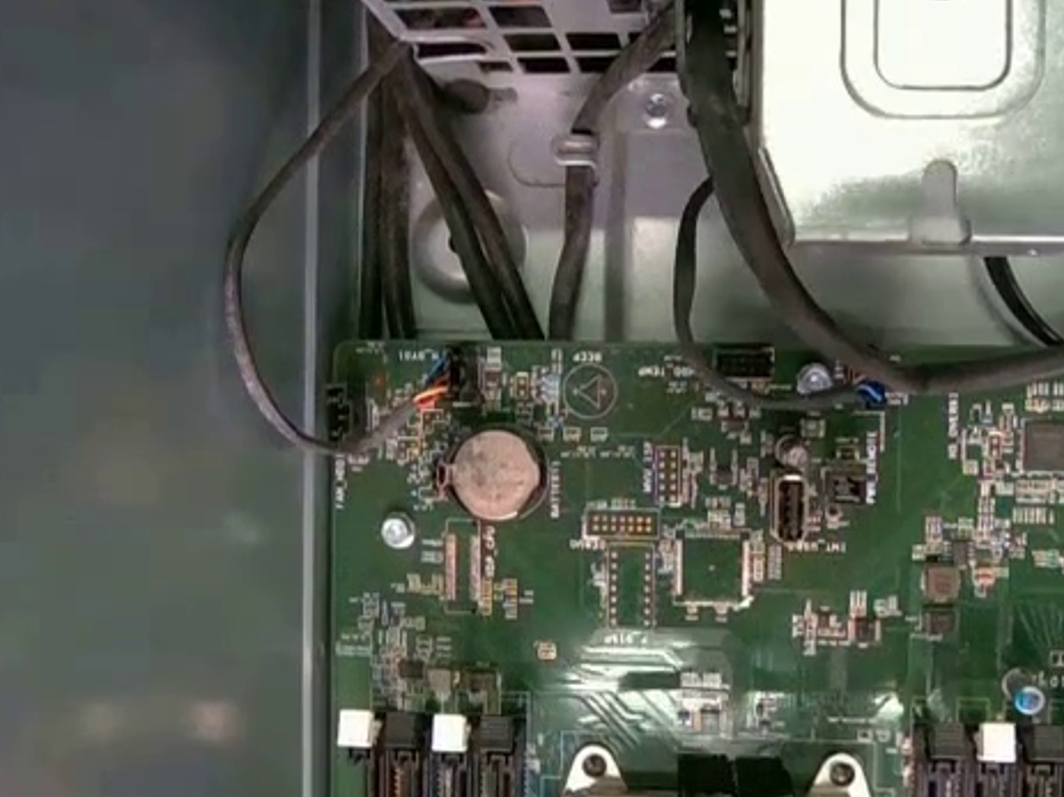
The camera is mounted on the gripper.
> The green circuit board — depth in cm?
20.4 centimeters
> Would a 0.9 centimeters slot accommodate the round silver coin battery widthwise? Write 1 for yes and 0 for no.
0
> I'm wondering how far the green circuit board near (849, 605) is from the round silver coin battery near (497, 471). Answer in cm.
8.4 centimeters
